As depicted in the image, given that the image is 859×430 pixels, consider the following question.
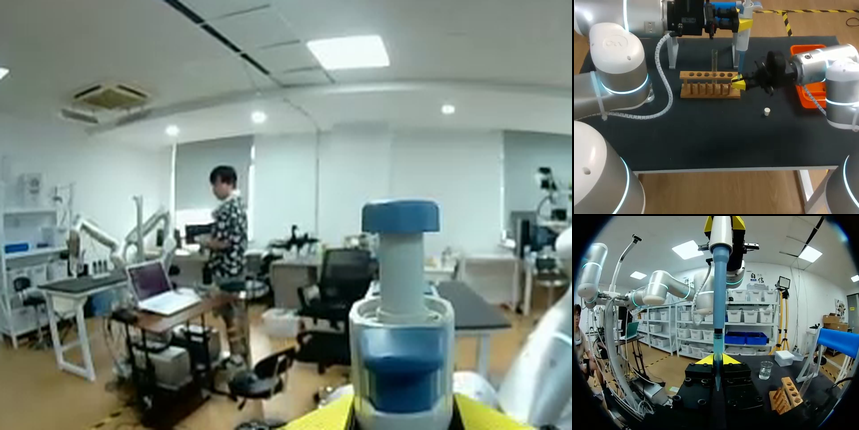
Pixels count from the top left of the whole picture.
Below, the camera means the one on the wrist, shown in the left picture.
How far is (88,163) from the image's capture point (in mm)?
4871

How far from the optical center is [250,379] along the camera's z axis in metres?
1.982

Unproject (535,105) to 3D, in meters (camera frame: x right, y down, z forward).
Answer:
(2.574, -1.272, 3.322)

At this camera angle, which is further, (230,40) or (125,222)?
(125,222)

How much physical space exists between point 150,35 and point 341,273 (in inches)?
103.34

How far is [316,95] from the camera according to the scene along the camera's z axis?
3886mm

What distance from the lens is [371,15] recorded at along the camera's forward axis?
7.568 feet

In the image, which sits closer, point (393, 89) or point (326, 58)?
point (326, 58)

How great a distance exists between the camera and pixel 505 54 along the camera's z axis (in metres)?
2.532

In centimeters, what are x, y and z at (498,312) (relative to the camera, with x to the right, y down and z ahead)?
(109.3, 51.3, 170.6)

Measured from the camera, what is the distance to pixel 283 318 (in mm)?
3652

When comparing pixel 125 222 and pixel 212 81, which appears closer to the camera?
pixel 212 81

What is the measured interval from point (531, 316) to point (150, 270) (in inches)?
166.33

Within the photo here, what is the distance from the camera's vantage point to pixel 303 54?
3080mm

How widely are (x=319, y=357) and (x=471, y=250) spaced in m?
3.389

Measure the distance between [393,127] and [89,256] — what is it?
4.351m

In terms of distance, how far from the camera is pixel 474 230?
4.609 meters
